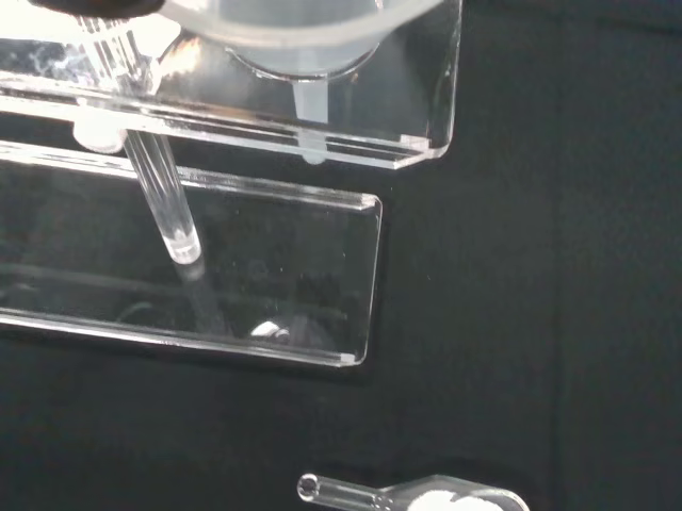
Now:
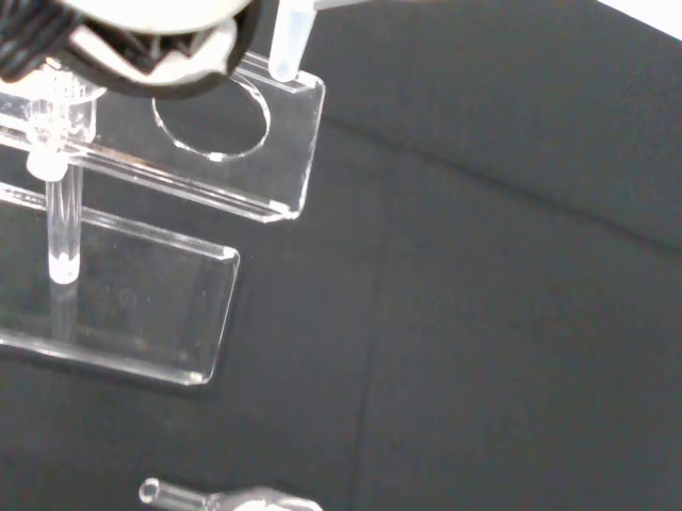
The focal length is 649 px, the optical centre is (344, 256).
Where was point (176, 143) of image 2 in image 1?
[257, 73]
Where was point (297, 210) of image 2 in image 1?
[443, 143]
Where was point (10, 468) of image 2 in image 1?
[156, 482]
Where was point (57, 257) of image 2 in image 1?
[170, 235]
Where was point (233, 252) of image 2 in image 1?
[374, 199]
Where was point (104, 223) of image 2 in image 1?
[219, 184]
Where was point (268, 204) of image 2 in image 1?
[398, 142]
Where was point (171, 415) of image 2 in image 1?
[325, 404]
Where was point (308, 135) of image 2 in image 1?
[448, 21]
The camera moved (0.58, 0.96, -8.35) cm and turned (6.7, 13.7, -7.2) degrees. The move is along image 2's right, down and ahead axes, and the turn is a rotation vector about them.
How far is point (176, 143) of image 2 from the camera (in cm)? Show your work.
Match in image 1: (257, 73)
Lens distortion: small
With the camera's turn undone = (257, 73) rotated by (-6.7, -13.7, 7.2) degrees = (116, 125)
Shift in x = 116 - 176 = -60 px
Pixels from centre = 116 - 344 = -228 px
Depth = (focal length * move right - pixels from centre * move ahead) / shift = (649 * 0.58 - (-228) * (-8.35)) / (-60) = (376.42 - 1903.8) / (-60) = -1527.38 / (-60) = 25.5 cm
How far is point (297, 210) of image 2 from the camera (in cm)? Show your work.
Match in image 1: (443, 143)
Lens distortion: small
With the camera's turn undone = (443, 143) rotated by (-6.7, -13.7, 7.2) degrees = (295, 224)
Shift in y = 224 - 210 = 14 px
Pixels from centre = 224 - 256 = -32 px
Depth = (focal length * move down - pixels from centre * move ahead) / shift = (649 * 0.96 - (-32) * (-8.35)) / 14 = (623.04 - 267.2) / 14 = 355.84 / 14 = 25.4 cm
